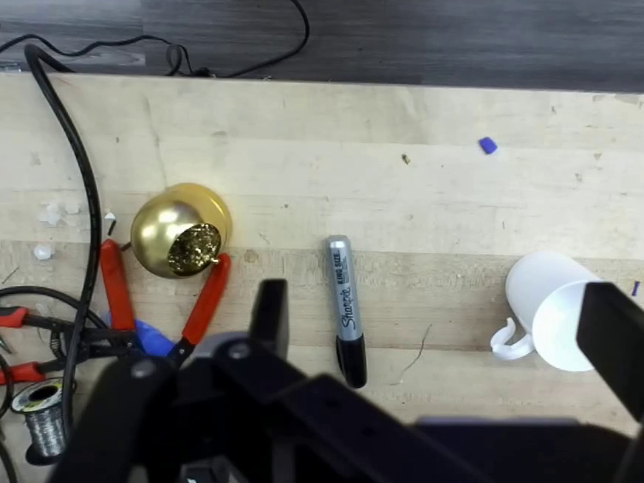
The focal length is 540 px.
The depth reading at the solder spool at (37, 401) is 46 cm.
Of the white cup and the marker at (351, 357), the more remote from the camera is the marker.
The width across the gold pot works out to 8 cm.
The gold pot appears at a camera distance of 39 cm.
